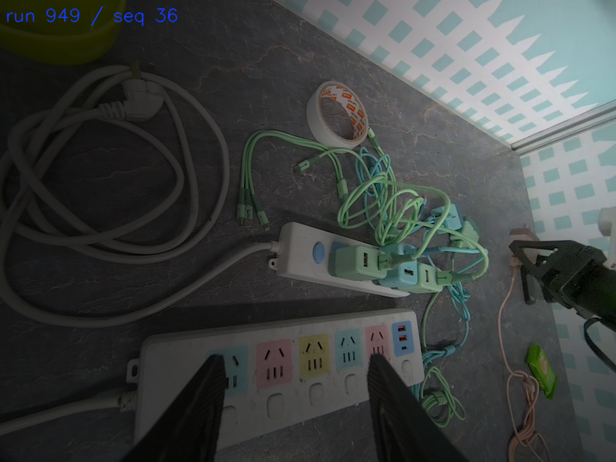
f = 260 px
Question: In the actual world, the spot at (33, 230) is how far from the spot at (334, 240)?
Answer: 25.3 centimeters.

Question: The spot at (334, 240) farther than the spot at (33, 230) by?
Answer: 11.8 centimeters.

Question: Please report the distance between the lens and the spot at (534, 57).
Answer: 50.9 centimeters.

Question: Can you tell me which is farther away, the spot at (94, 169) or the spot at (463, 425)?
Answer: The spot at (463, 425).

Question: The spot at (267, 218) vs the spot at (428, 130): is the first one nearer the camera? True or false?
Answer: True.

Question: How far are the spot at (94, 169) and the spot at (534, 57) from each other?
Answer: 72.9 centimeters.

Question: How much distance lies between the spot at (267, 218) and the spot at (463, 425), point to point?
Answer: 39.2 centimeters.

